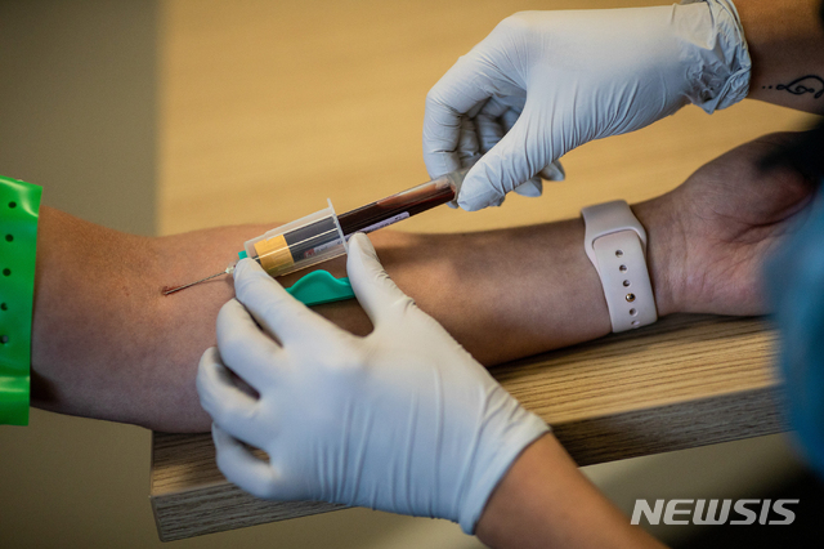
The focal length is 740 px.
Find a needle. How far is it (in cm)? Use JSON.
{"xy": [200, 281], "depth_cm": 34.3}
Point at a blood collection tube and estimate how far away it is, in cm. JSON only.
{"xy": [340, 228], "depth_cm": 34.9}
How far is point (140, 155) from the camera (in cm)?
50.7
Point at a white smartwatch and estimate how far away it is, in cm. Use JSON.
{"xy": [621, 263], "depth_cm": 36.6}
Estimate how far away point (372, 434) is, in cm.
29.5
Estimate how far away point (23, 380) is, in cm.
30.2
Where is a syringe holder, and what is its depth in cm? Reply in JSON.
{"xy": [299, 242], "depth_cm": 34.4}
